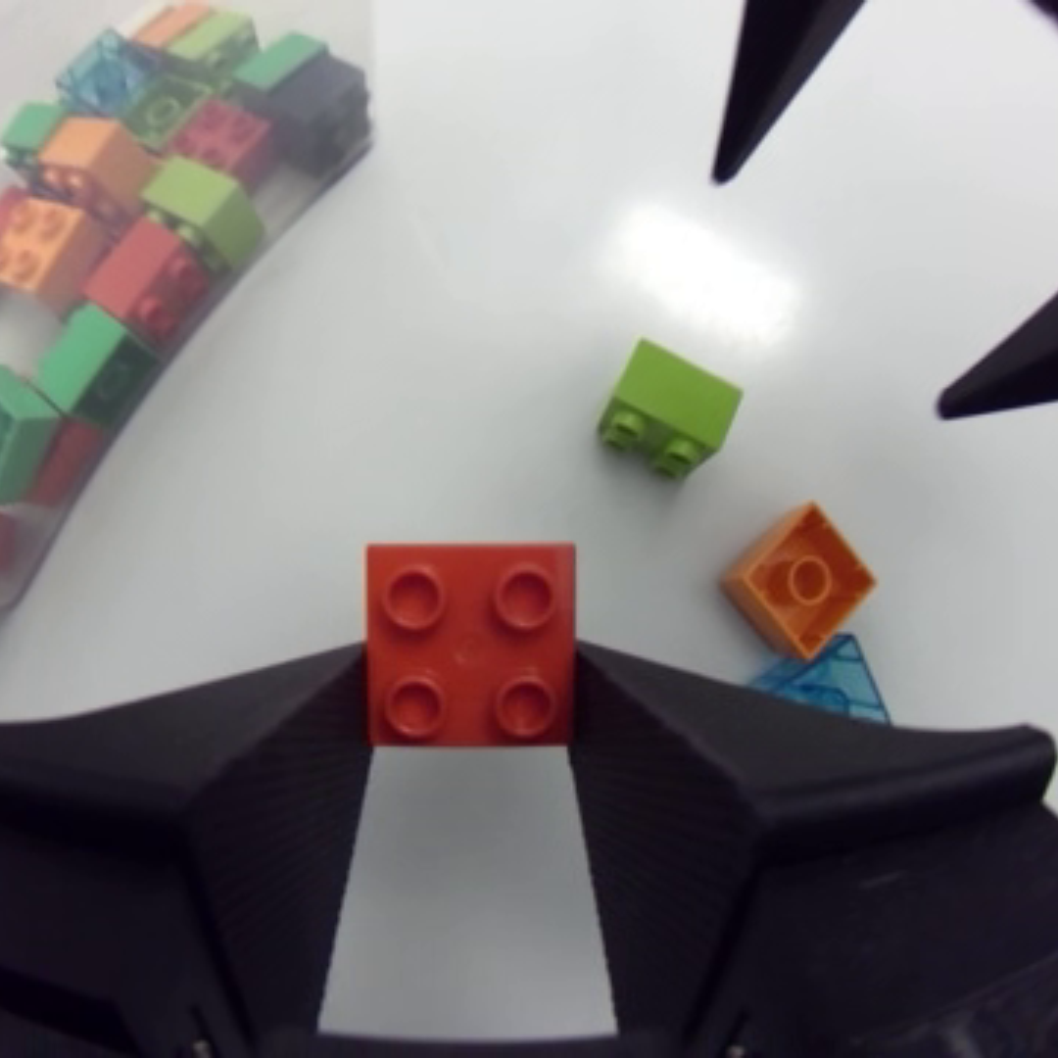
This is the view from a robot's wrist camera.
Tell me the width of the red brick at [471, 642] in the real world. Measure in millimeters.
31

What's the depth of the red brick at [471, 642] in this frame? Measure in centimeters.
9.4

